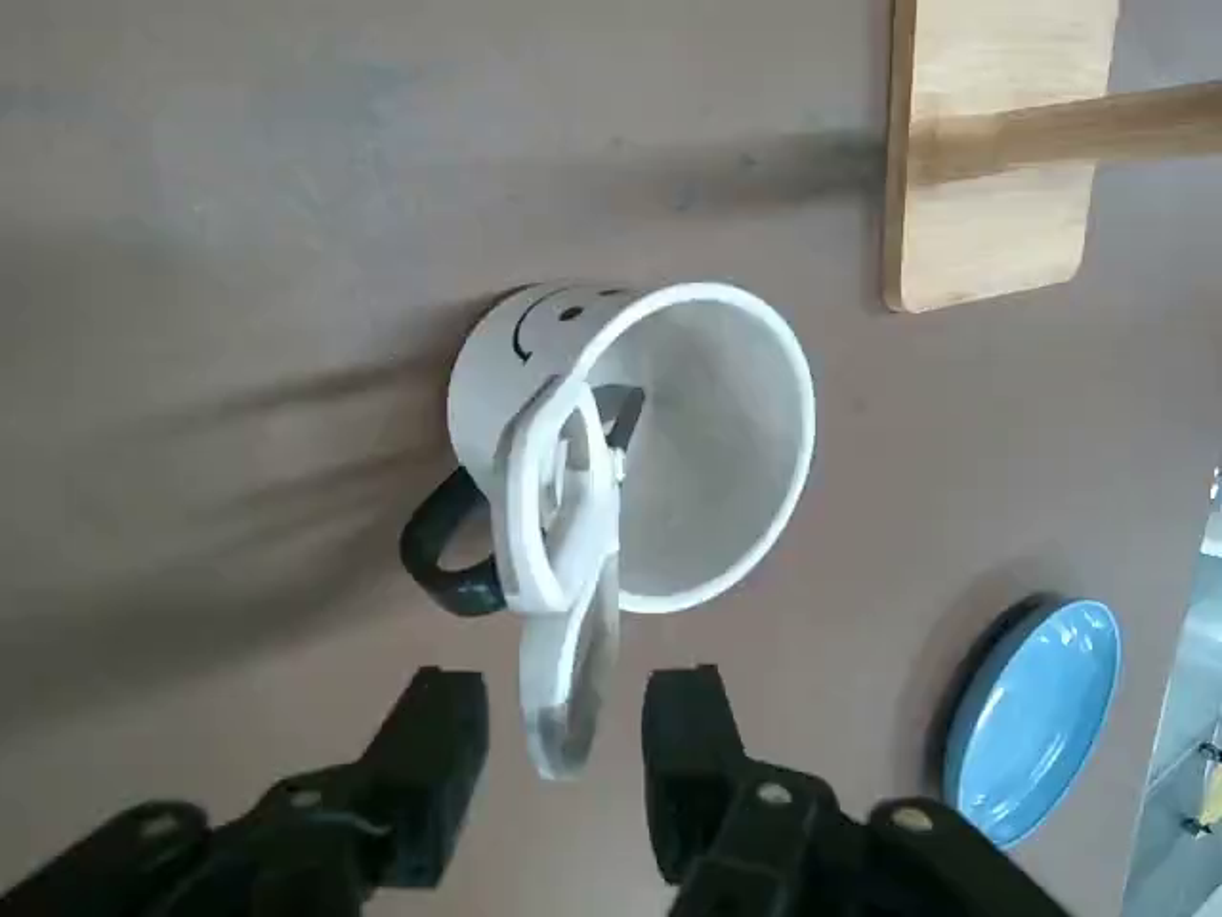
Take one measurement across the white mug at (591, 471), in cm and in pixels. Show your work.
Real size ~ 11.9 cm
Endpoints: (468, 615), (748, 291)
Apparent size = sqrt((748 - 468)**2 + (615 - 291)**2) = 428 px
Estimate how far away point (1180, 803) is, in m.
2.804
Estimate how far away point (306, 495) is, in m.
0.238
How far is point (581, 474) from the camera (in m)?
0.177
